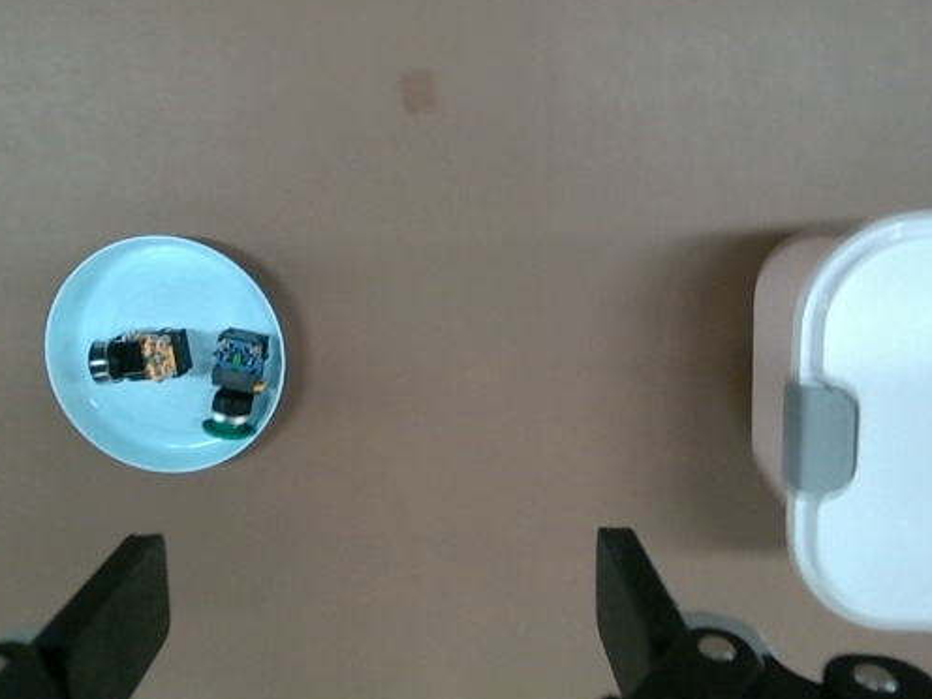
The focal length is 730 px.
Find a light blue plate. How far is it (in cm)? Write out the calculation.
Location: (145, 280)
Opposite edges: (46, 354), (282, 354)
Size in the image = 282 − 46 = 236 px
Physical size ≈ 18.4 cm
Depth = focal length × physical size / size in the image = 730 × 18.4 / 236 = 56.9 cm
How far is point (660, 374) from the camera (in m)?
0.554
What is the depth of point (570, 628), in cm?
58.9
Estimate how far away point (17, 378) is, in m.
0.579
